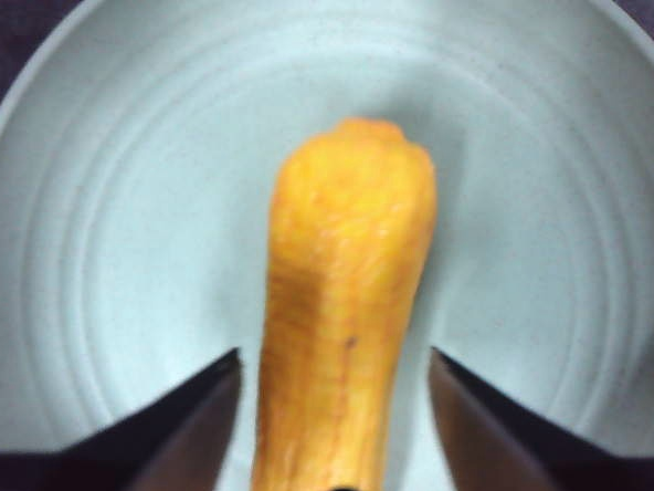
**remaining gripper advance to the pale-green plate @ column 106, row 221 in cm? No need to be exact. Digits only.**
3

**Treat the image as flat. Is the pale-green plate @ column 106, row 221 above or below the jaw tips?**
Above.

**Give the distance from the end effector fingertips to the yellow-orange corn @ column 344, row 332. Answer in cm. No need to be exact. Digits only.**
2

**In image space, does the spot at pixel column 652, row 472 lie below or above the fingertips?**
Below.

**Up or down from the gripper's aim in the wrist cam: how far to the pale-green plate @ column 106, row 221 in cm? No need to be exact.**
3 up

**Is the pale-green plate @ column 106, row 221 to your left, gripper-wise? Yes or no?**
Yes.

